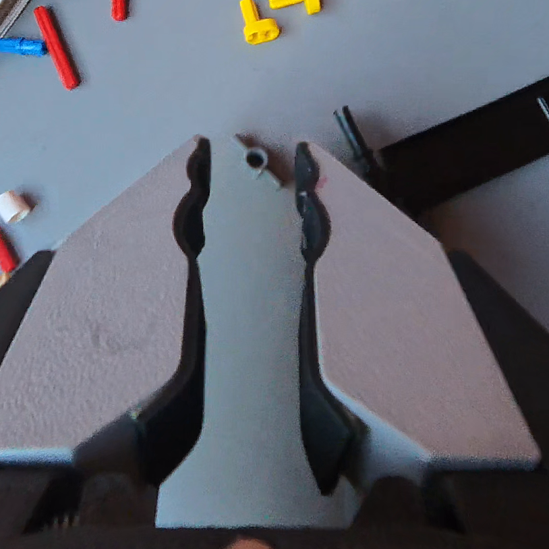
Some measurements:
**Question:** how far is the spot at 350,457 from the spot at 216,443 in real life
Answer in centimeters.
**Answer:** ~10.3 centimeters

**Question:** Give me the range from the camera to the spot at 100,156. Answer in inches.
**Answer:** ~6.8 inches

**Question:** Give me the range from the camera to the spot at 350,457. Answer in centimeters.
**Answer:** ~7.6 centimeters

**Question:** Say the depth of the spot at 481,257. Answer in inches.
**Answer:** ~7.1 inches

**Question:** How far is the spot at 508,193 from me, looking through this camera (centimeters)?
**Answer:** ~18.2 centimeters

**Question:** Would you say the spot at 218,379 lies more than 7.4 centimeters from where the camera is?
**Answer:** yes

